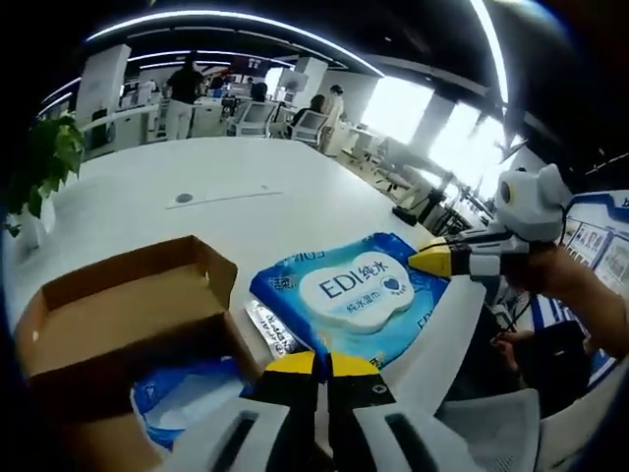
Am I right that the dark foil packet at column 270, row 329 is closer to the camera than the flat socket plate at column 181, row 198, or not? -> Yes.
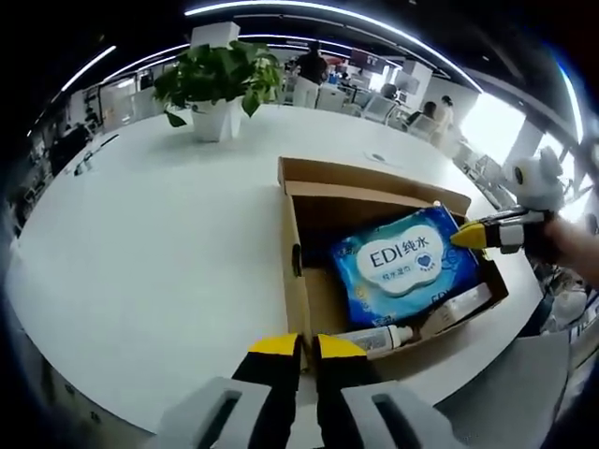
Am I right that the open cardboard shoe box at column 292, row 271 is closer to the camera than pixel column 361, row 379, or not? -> No.
